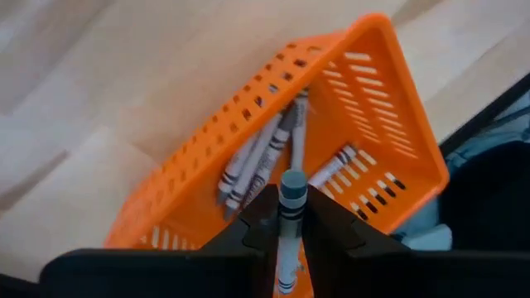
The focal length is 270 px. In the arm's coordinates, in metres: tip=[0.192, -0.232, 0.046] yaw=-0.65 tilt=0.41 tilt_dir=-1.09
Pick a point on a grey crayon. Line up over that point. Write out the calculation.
Grey crayon: at (282, 133)
Spot straight below the gripper: (253, 145)
Offset right in the image ≈ 0.016 m
Offset up in the image ≈ 0.005 m
Image right, in the arm's axes = (cos(yaw), sin(yaw)) = (cos(-0.65), sin(-0.65)) = (0.796, -0.605)
Image up, in the arm's axes = (-sin(yaw), cos(yaw)) = (0.605, 0.796)
Move = offset right × image right + offset up × image up = 0.016 × (0.796, -0.605) + 0.005 × (0.605, 0.796) = (0.016, -0.006) m
Target = tip + move = (0.192, -0.232) + (0.016, -0.006) = (0.208, -0.238) m
Distance to move = √(0.016² + (-0.006)²) = 0.017 m
Already lined up (within 0.02 m)? 0.017 < 0.02, so yes
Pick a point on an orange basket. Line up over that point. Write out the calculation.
Orange basket: at (367, 114)
Spot straight below the gripper: (253, 145)
Offset right in the image ≈ 0.058 m
Offset up in the image ≈ 0.016 m
Image right, in the arm's axes = (cos(yaw), sin(yaw)) = (cos(-0.65), sin(-0.65)) = (0.796, -0.605)
Image up, in the arm's axes = (-sin(yaw), cos(yaw)) = (0.605, 0.796)
Move = offset right × image right + offset up × image up = 0.058 × (0.796, -0.605) + 0.016 × (0.605, 0.796) = (0.056, -0.022) m
Target = tip + move = (0.192, -0.232) + (0.056, -0.022) = (0.248, -0.254) m
Distance to move = √(0.056² + (-0.022)²) = 0.060 m
Already lined up (within 0.02 m)? 0.060 ≥ 0.02, so no
